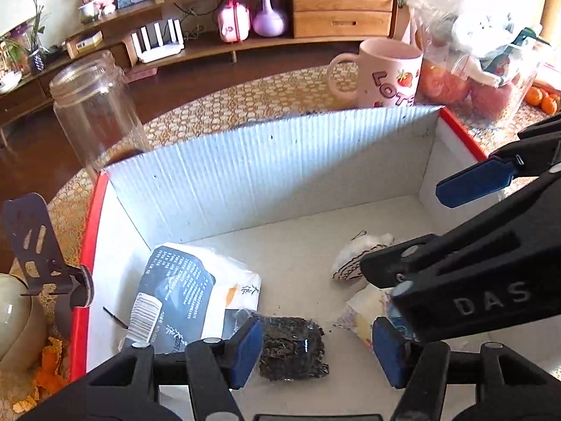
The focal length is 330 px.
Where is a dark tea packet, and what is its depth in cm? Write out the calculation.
Position in the image: (293, 348)
Edge pixels: (288, 316), (295, 380)
Apparent span = √((295 - 288)² + (380 - 316)²) = 64 px
Physical span ≈ 4.4 cm
Distance = focal length × physical span / apparent span = 330 × 4.4 / 64 = 22.7 cm
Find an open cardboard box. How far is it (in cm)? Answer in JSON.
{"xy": [278, 175], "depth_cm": 25.4}
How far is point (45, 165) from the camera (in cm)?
112.4
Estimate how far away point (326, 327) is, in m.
0.242
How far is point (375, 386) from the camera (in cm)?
21.5
